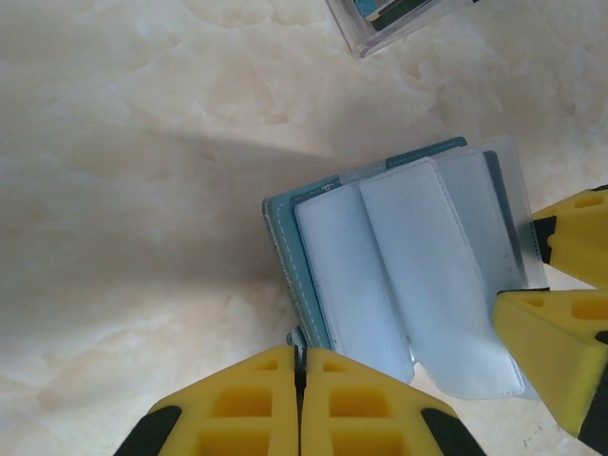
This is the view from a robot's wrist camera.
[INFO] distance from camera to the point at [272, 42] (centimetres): 16
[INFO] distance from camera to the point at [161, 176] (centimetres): 14
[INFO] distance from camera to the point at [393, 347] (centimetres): 14
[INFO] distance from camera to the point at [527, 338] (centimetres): 11
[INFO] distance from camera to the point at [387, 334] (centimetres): 14
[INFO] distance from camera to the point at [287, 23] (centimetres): 16
